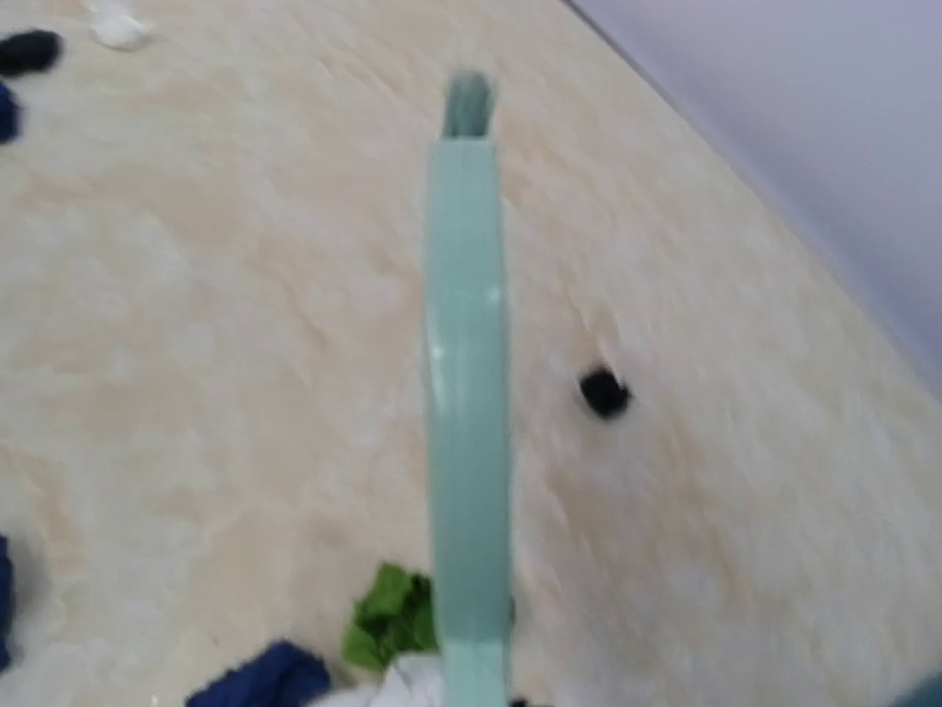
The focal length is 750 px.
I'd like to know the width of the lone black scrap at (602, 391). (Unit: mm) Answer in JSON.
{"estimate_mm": 17}
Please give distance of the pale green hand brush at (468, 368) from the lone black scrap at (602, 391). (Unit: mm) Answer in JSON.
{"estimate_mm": 259}
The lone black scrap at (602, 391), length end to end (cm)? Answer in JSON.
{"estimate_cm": 2.5}
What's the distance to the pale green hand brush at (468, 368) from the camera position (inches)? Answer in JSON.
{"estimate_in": 3.4}
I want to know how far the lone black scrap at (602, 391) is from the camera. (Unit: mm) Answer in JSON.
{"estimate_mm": 337}
